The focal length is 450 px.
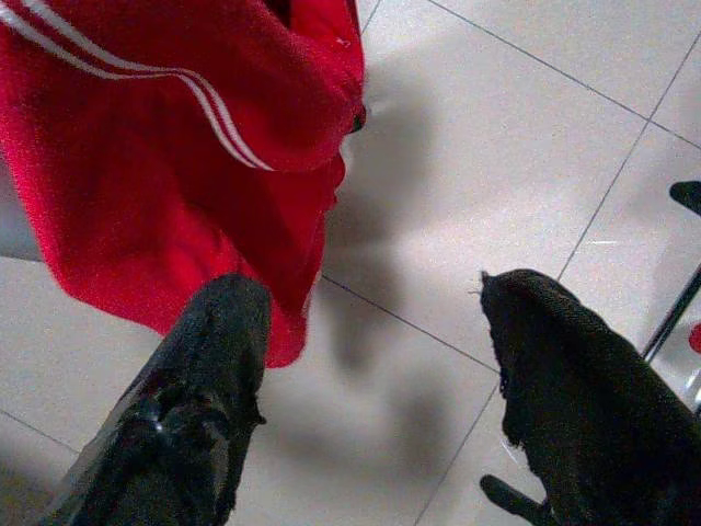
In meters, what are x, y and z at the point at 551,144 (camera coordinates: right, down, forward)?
(0.370, -0.212, 0.816)

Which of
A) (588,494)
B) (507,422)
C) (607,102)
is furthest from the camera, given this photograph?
(607,102)

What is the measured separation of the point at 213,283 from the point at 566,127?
0.878 m

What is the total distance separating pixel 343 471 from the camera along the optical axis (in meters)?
0.863

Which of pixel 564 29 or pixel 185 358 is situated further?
pixel 564 29

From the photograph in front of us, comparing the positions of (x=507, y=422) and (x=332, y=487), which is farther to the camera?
(x=332, y=487)

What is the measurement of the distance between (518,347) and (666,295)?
909mm

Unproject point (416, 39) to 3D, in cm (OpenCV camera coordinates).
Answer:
(12.3, -41.1, 82.8)

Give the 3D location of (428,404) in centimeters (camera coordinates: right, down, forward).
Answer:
(14.8, 27.9, 84.4)

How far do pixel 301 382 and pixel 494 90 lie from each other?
663mm

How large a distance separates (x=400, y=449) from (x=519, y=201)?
0.526 meters

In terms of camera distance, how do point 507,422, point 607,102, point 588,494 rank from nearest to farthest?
point 588,494
point 507,422
point 607,102

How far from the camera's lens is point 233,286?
85mm

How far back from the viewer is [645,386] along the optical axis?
6.2cm

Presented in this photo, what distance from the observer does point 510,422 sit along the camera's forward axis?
0.275 ft

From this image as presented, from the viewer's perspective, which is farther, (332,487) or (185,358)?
(332,487)

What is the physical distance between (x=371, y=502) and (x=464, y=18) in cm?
94.4

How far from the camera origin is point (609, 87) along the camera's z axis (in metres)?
0.806

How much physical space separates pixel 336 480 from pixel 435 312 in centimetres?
38.3

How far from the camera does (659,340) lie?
0.808m

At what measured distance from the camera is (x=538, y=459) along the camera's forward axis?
0.075 m

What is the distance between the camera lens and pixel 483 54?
2.696 feet

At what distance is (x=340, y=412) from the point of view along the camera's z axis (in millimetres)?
856
